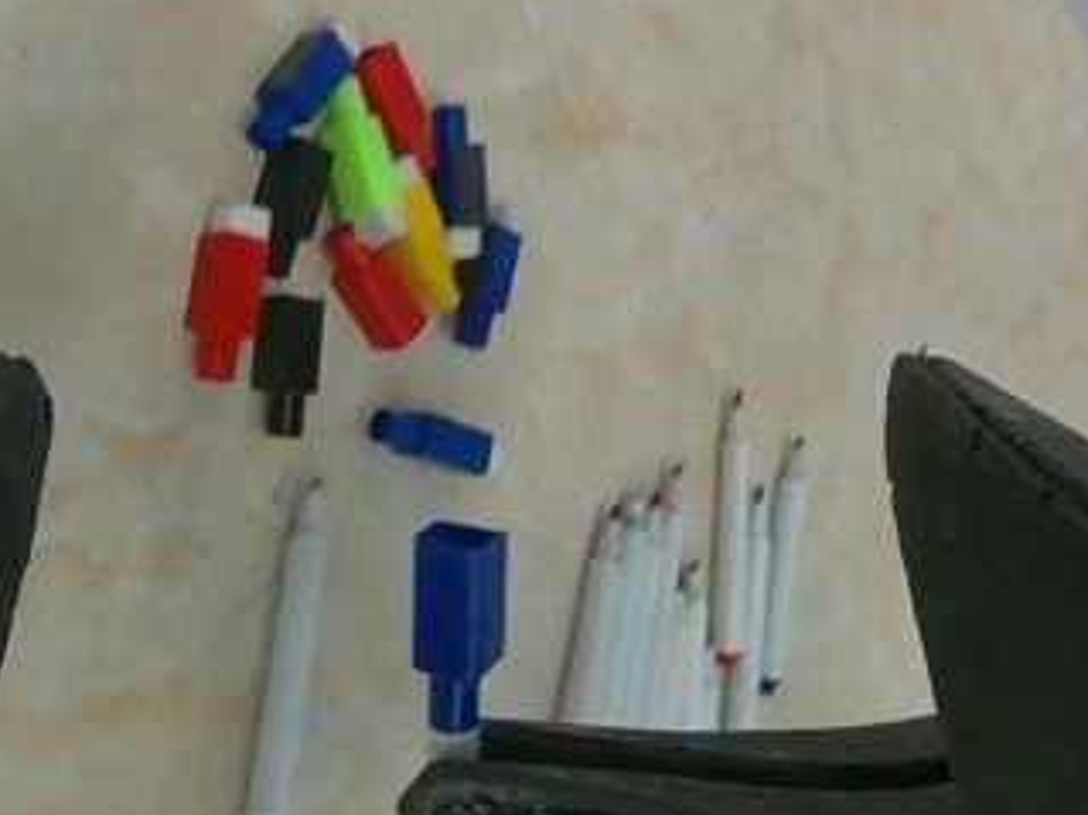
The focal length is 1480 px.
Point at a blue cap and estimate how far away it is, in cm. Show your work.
Pixel: (462, 554)
Edge pixels: (454, 731), (462, 527)
Apparent span = √((462 − 454)² + (731 − 527)²) = 204 px
Physical span ≈ 3.5 cm
Distance from the camera = focal length × physical span ÷ apparent span = 1480 × 3.5 ÷ 204 = 25.4 cm
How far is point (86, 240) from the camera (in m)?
0.320
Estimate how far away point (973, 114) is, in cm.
63.9
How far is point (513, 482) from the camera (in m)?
0.411
